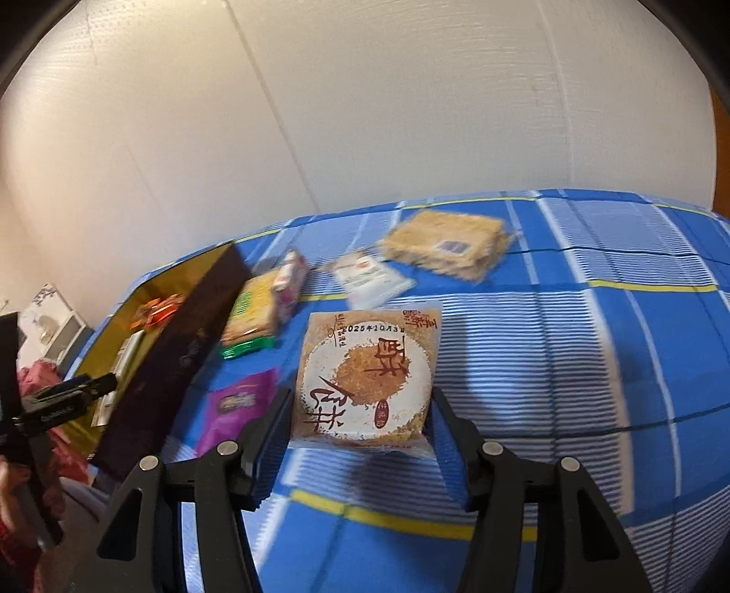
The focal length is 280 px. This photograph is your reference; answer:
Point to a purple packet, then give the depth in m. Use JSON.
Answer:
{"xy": [237, 410], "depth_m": 0.143}

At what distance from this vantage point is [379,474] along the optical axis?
0.122m

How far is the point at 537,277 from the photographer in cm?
17.6

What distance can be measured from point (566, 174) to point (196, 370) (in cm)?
49.7

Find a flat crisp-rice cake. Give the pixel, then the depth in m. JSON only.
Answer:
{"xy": [450, 246], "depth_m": 0.197}

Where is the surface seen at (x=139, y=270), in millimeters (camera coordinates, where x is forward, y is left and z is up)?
(697, 714, 155)

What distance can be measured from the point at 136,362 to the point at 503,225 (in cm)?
46.0

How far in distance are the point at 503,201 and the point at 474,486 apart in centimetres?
30.0

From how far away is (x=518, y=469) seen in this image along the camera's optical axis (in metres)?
0.062

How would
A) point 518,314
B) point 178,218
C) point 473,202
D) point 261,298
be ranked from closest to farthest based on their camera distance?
point 518,314, point 261,298, point 473,202, point 178,218

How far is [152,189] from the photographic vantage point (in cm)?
46.2

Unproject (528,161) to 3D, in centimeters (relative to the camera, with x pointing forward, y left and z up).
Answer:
(27.9, -22.3, 20.7)

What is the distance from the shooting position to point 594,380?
0.109m

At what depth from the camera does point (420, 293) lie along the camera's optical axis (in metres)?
0.207

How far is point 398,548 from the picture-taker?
91mm

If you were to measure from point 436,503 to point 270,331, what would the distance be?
17.3 cm

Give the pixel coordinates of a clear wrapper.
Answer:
(365, 378)

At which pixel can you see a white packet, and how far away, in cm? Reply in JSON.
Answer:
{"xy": [369, 278], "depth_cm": 22.2}

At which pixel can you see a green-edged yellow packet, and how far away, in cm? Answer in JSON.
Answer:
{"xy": [251, 319], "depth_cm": 22.7}

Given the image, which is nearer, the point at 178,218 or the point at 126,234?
the point at 178,218

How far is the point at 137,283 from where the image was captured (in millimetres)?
627

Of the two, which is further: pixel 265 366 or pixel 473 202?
pixel 473 202
